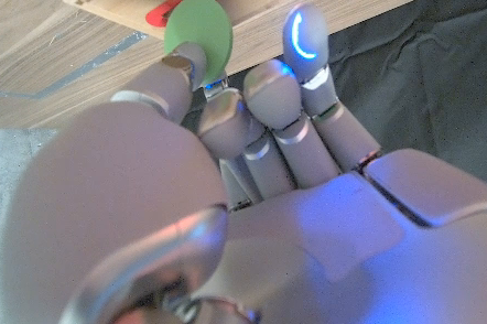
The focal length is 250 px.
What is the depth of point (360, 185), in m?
0.074
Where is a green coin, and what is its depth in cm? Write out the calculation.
Location: (197, 22)
Opposite edges: (173, 11), (228, 58)
Apparent size = √((228 − 173)² + (58 − 11)²) = 72 px
True size ≈ 3.7 cm
Depth = focal length × true size ÷ apparent size = 250 × 3.7 ÷ 72 = 12.8 cm
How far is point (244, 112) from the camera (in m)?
0.083
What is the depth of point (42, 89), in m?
0.398
